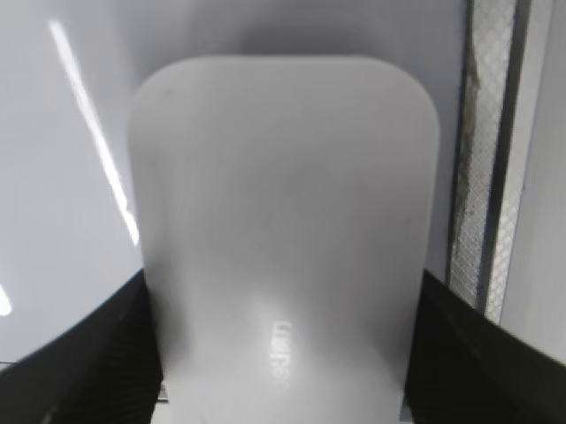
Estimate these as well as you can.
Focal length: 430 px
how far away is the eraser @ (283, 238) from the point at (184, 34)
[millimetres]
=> about 66 mm
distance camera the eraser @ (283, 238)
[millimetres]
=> about 89 mm
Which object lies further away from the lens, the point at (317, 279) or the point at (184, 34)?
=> the point at (184, 34)
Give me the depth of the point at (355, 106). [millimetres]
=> about 79 mm
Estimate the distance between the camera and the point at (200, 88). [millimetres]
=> about 78 mm
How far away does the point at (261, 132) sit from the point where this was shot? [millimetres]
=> about 81 mm
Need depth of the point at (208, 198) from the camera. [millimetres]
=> about 86 mm
